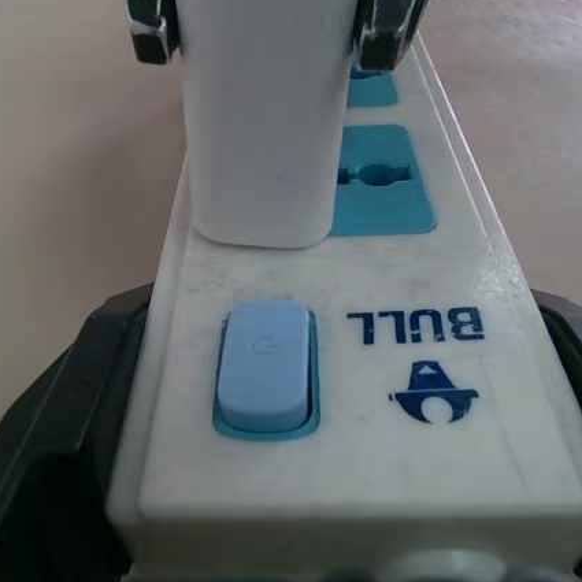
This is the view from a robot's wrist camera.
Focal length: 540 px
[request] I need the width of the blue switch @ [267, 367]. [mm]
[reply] 11 millimetres
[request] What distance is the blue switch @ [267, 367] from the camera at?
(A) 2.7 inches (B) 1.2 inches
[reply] A
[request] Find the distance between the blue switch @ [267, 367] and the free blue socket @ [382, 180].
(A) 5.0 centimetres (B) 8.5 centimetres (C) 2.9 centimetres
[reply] A
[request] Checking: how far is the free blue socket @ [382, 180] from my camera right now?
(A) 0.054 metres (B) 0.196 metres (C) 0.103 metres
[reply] C
